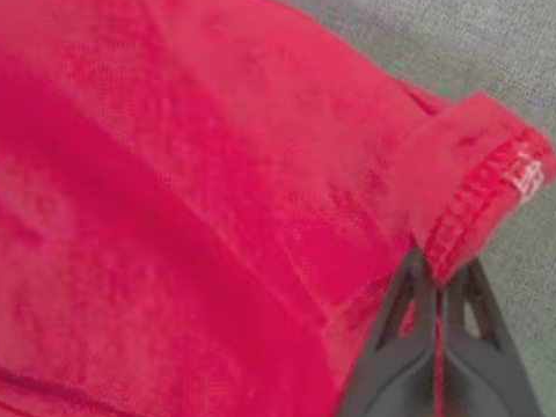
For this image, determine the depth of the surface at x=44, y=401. 0.185 m.
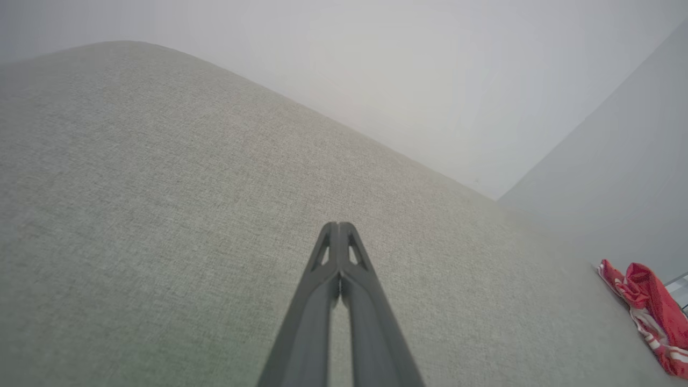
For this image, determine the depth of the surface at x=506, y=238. 0.360 m.
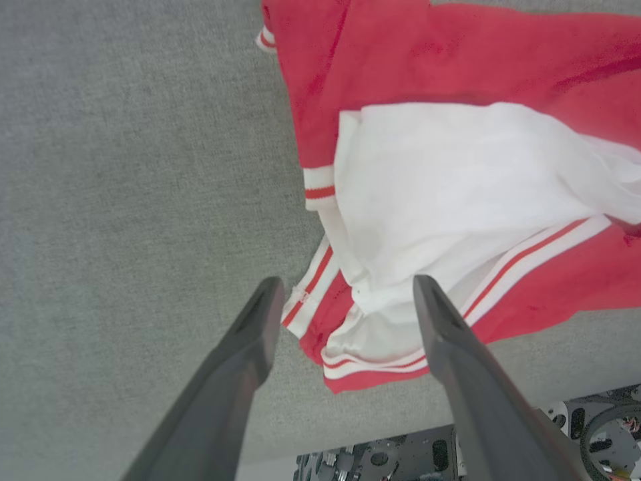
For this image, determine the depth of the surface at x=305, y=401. 0.226 m.
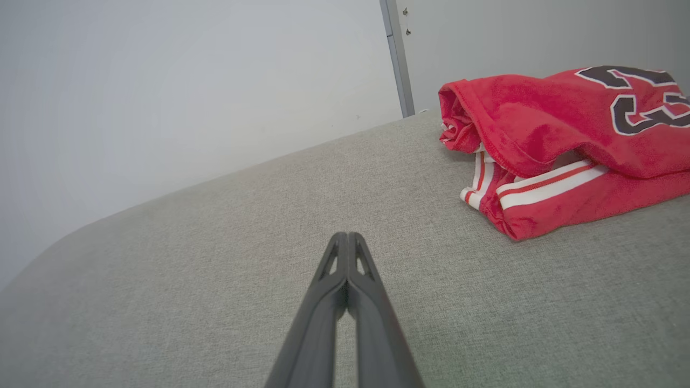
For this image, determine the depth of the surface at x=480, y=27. 0.599 m.
